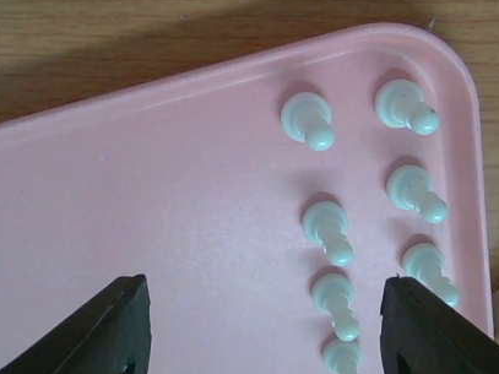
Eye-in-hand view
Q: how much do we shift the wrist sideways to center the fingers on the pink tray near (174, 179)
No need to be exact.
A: 3 centimeters left
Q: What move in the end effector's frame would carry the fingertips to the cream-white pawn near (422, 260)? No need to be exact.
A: 6 centimeters right, 4 centimeters down, 7 centimeters forward
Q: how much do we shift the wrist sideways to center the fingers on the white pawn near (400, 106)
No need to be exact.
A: 4 centimeters right
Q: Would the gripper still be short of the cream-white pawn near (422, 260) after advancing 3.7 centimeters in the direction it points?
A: yep
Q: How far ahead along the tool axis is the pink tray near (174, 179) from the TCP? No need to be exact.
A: 6 centimeters
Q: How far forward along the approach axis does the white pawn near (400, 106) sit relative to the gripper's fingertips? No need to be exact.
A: 7 centimeters
